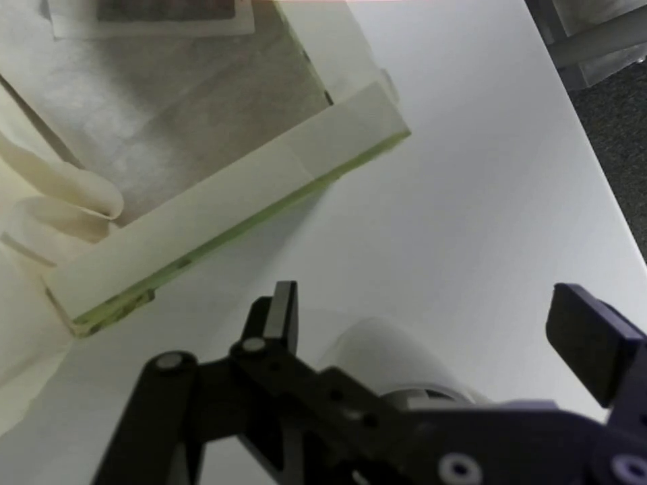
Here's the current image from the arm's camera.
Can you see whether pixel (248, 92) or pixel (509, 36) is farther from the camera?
pixel (509, 36)
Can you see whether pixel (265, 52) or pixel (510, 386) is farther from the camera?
pixel (510, 386)
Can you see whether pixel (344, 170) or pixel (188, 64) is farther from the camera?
pixel (188, 64)
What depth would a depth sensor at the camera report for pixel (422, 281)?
roughly 0.297 m
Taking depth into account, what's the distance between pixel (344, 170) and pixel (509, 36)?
roughly 0.169 m
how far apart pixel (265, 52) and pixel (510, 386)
roughly 0.245 m
